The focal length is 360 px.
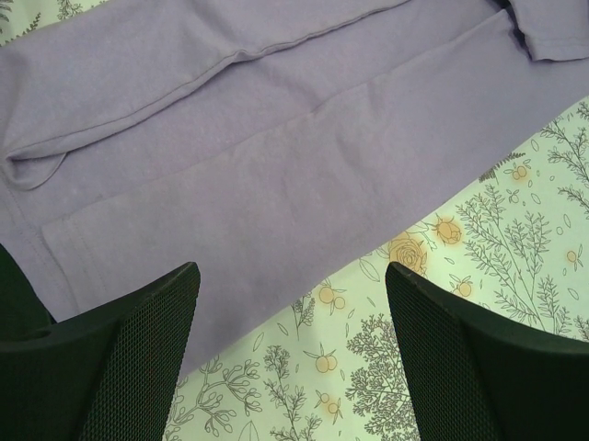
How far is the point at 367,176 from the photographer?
0.890 ft

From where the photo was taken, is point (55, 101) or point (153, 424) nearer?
point (153, 424)

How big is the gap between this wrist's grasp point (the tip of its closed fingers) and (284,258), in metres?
0.107

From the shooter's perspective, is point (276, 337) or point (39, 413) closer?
point (39, 413)

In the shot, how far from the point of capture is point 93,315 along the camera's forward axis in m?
0.090

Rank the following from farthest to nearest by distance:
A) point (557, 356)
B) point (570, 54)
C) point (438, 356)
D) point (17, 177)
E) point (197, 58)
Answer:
1. point (570, 54)
2. point (197, 58)
3. point (17, 177)
4. point (438, 356)
5. point (557, 356)

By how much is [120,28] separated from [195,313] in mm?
215

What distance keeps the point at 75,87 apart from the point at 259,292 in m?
0.191

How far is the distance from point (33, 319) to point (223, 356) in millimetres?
124

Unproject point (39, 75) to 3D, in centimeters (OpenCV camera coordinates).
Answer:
(-16.7, -9.7, 23.3)

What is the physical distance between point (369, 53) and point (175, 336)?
10.19 inches

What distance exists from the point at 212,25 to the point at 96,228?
6.77 inches

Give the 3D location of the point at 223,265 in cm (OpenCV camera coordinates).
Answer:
(-4.9, 2.9, 25.0)

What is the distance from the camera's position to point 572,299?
0.919 feet

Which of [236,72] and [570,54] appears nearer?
[236,72]

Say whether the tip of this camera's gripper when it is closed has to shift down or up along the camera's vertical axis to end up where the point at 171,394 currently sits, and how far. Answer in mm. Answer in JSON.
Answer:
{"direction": "down", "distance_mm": 37}

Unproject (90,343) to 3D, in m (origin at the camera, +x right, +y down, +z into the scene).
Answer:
(-0.041, 0.024, 0.072)

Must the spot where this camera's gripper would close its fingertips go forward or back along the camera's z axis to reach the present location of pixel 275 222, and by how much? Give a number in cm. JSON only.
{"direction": "forward", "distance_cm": 10.9}

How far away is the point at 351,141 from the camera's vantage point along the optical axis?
27.3 cm

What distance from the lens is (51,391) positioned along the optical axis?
0.060 meters

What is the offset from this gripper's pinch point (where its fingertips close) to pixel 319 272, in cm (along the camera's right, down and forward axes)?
(1.9, 1.5, 10.8)

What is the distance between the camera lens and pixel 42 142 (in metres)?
0.231

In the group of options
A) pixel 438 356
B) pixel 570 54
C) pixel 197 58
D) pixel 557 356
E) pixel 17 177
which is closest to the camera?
pixel 557 356

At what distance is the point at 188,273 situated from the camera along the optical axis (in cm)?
13.4

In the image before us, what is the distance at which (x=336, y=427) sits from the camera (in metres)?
0.245

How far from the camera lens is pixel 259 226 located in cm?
25.7

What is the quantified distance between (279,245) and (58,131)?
0.541ft
